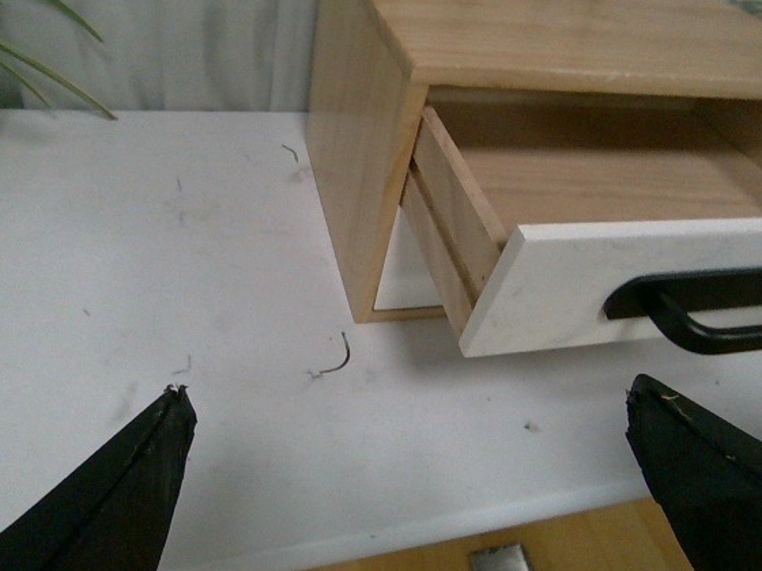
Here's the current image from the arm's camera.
**Can you tell me the distance from the gripper's fingers to the drawer near (618, 280)?**
17.3 centimeters.

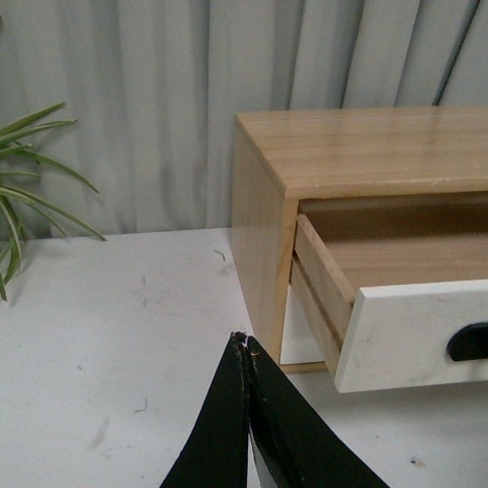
**Can you tell me the distance from the gripper's fingers to the drawer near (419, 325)?**
17.0 centimeters.

